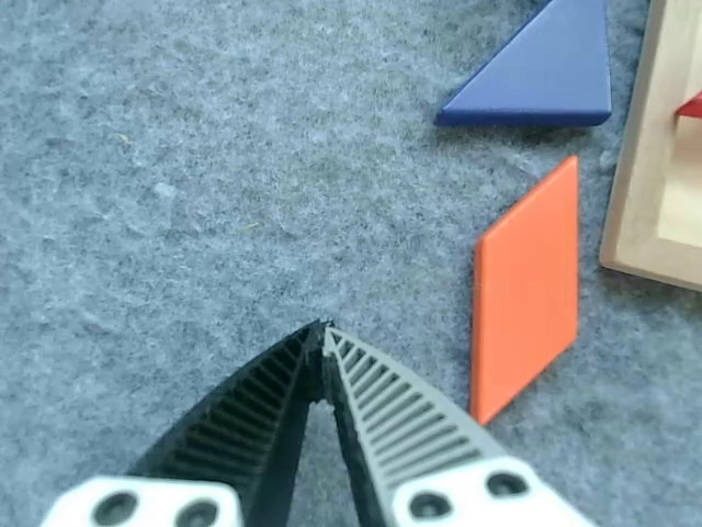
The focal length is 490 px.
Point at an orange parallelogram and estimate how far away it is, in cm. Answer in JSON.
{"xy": [527, 292], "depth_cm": 12.7}
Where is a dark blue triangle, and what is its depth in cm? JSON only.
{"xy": [550, 73], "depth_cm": 13.1}
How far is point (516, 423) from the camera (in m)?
0.13
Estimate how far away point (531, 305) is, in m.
0.13
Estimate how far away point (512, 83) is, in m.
0.13
